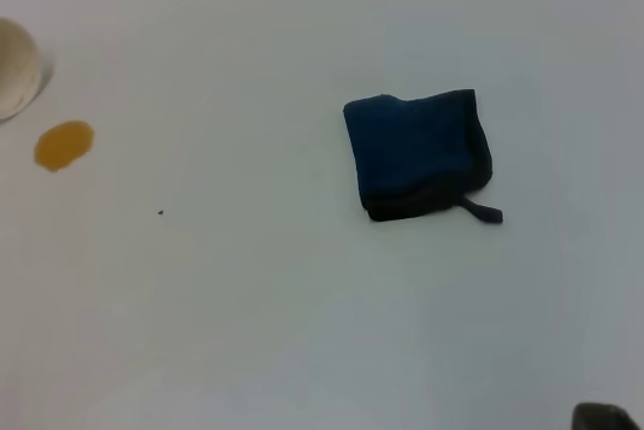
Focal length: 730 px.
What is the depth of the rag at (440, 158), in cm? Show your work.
Actual size ≈ 10.6 cm
Edge pixels: (358, 175), (489, 149)
Size in the image = √((489 − 358)² + (175 − 149)²) = 134 px
Distance from the camera = focal length × actual size / size in the image = 730 × 10.6 / 134 = 57.7 cm
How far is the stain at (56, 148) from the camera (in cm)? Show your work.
Actual size ≈ 5.3 cm
Edge pixels: (36, 163), (89, 126)
Size in the image = √((89 − 36)² + (163 − 126)²) = 65 px
Distance from the camera = focal length × actual size / size in the image = 730 × 5.3 / 65 = 59.5 cm
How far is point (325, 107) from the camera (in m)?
0.631
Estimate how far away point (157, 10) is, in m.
0.707
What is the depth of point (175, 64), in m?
0.667
